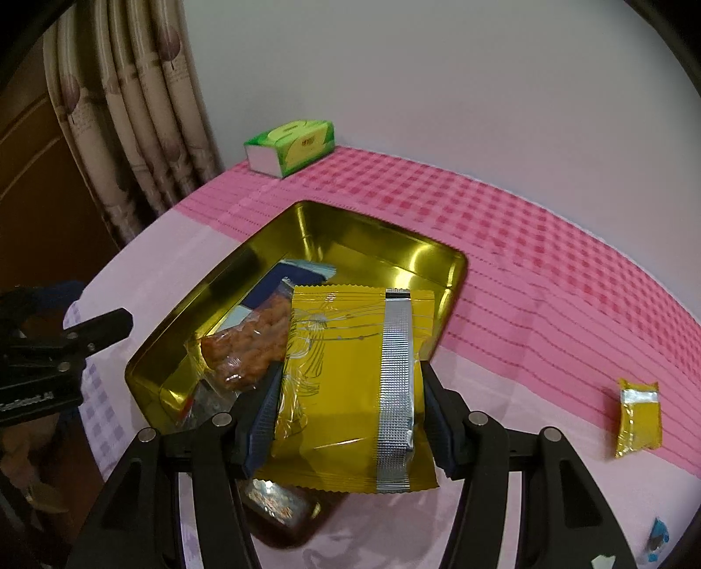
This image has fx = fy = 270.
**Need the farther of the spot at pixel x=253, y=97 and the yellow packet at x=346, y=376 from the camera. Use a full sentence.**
Of the spot at pixel x=253, y=97 and the yellow packet at x=346, y=376, the more remote from the camera is the spot at pixel x=253, y=97.

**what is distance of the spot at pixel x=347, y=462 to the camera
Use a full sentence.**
The spot at pixel x=347, y=462 is at a depth of 8.1 cm.

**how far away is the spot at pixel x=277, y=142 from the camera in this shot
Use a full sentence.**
Along the camera's viewing axis, the spot at pixel x=277, y=142 is 35.0 cm out.

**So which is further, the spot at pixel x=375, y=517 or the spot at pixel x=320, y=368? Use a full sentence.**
Of the spot at pixel x=375, y=517 and the spot at pixel x=320, y=368, the more remote from the camera is the spot at pixel x=375, y=517.

